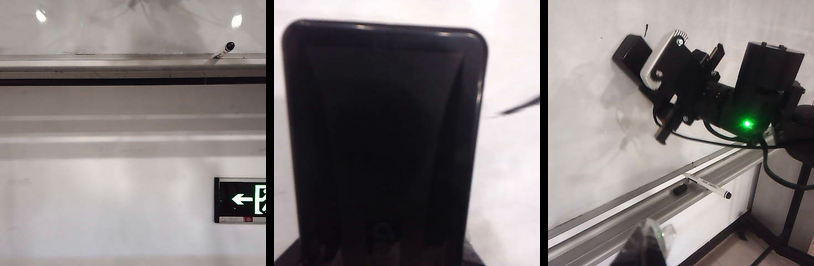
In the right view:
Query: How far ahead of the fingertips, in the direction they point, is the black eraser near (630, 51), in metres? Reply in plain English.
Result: The black eraser near (630, 51) lies ahead of the gripper tips, along the gripper axis, by 0.303 m.
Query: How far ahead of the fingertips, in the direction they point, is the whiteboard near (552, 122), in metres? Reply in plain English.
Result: The whiteboard near (552, 122) lies ahead of the gripper tips, along the gripper axis, by 0.244 m.
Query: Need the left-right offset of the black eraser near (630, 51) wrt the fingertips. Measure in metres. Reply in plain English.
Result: The lateral offset of the black eraser near (630, 51) from the gripper fingertips is 0.045 m left.
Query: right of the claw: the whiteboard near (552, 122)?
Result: no
